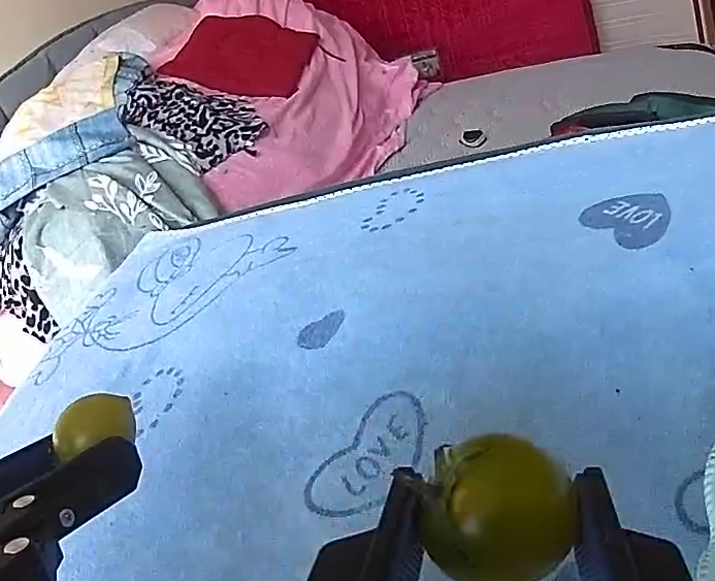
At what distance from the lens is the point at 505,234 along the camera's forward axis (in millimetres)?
444

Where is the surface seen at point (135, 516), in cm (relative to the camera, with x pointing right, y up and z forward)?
(-13.5, -12.7, 34.0)

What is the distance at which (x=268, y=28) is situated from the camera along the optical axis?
199.4 centimetres

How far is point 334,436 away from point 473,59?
3025 millimetres

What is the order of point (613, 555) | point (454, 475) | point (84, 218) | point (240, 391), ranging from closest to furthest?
point (613, 555)
point (454, 475)
point (240, 391)
point (84, 218)

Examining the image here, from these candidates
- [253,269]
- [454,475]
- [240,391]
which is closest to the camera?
[454,475]

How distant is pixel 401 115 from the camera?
2.116 meters

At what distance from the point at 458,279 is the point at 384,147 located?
1526 millimetres

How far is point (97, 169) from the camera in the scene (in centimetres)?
119.2

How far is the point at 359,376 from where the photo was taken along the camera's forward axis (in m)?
0.370

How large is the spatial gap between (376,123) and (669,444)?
1849 mm

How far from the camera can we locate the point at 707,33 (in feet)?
9.414

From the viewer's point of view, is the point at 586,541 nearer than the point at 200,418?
Yes

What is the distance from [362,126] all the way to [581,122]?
959 mm

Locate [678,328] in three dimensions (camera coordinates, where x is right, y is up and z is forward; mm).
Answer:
(164, -19, 296)

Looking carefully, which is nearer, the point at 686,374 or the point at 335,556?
the point at 335,556

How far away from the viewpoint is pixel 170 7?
2329mm

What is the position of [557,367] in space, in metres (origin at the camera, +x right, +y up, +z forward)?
(0.102, -0.040, 0.313)

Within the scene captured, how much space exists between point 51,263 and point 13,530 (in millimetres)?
1101

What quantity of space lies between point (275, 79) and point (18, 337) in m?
1.045

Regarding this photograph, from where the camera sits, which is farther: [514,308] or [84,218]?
[84,218]

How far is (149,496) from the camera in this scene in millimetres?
350

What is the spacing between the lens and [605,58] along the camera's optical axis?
2.085 metres
